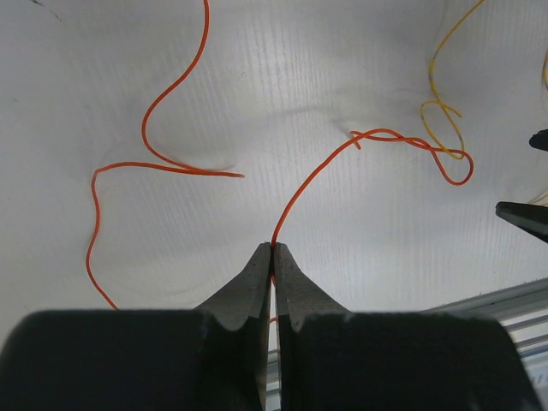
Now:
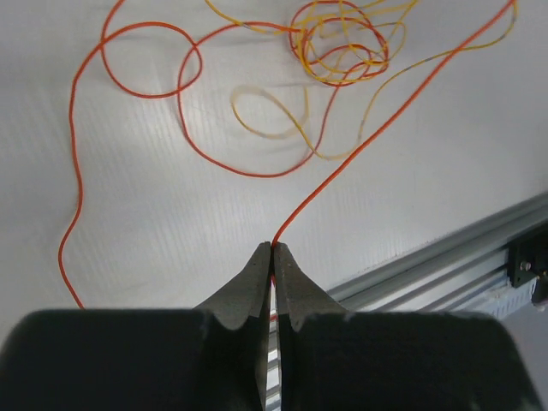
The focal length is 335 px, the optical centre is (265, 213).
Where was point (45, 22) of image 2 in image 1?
[123, 82]
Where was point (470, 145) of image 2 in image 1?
out of view
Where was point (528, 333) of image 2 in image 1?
out of view
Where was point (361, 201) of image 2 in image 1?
[445, 241]
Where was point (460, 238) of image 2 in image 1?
out of view
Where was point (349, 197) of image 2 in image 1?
[431, 237]
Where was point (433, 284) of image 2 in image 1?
[523, 325]
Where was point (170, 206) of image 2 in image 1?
[237, 243]
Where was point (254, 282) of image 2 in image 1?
on the gripper
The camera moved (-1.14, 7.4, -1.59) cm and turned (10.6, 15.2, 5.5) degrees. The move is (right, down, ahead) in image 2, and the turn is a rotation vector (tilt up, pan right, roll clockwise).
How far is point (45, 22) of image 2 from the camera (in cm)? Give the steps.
Same point in image 1: (123, 82)
Lens distortion: small
With the camera's turn undone = (123, 82) rotated by (-10.6, -15.2, -5.5) degrees = (3, 154)
Parallax in y = 154 - 22 = 132 px
Pixels from centre = 154 - 213 = -59 px
Depth = (focal length × move down - pixels from centre × move ahead) / parallax = (335 × 7.4 - (-59) × (-1.59)) / 132 = (2479 - 93.81) / 132 = 2385.19 / 132 = 18.1 cm
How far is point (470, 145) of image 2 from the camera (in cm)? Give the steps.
Same point in image 1: out of view, so can't triangulate
Depth by eye ≈ 34.1 cm
